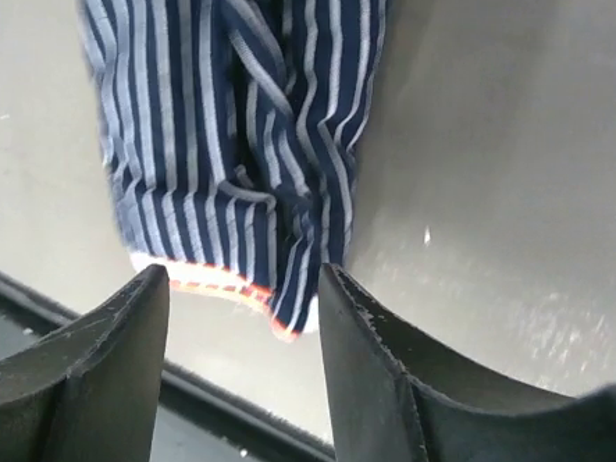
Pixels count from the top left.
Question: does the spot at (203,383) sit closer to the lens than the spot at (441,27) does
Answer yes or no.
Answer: no

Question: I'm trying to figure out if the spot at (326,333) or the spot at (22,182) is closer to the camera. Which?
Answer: It's the spot at (326,333).

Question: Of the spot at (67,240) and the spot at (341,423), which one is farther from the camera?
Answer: That's the spot at (67,240).

